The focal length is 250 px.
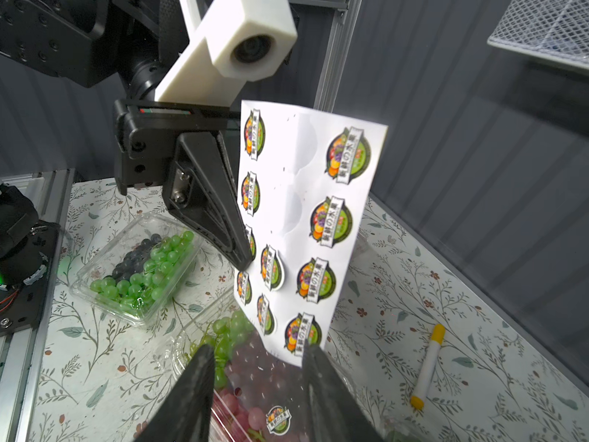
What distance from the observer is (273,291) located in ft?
0.419

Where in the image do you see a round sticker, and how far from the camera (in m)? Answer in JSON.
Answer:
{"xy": [278, 420], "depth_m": 0.235}

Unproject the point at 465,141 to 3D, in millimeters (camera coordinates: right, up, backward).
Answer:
(329, 144, -531)

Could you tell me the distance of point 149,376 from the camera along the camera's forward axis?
0.309 m

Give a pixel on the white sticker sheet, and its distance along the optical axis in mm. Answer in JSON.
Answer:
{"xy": [302, 214], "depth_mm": 113}

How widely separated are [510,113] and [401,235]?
0.893ft

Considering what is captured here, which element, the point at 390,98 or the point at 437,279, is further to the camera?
the point at 390,98

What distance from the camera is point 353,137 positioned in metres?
0.100

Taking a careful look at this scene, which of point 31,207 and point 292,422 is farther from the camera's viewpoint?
point 31,207

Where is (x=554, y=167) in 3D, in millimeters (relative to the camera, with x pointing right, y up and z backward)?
(396, 78, -440)

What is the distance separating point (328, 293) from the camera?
0.379 feet

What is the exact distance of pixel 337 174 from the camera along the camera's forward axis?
0.345 ft

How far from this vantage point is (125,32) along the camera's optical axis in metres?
0.180

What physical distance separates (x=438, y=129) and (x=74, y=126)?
81.7 cm

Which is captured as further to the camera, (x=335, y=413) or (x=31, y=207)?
(x=31, y=207)

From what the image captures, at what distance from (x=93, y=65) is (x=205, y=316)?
32.5cm

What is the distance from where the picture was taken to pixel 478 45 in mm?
482

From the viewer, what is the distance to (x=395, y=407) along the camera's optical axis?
0.355m

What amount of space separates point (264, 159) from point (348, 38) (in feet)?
2.461
